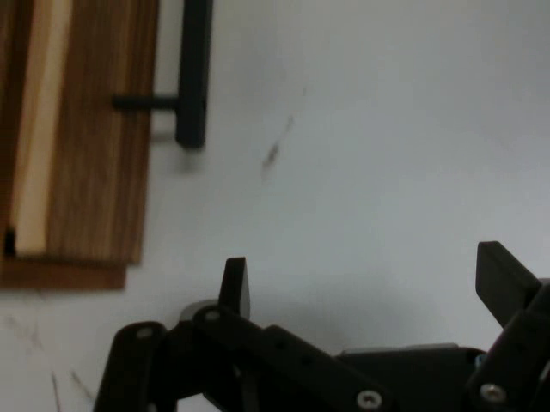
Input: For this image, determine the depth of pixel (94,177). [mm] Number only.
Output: 279
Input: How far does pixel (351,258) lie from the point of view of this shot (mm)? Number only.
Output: 339
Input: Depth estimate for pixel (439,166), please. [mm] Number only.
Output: 339
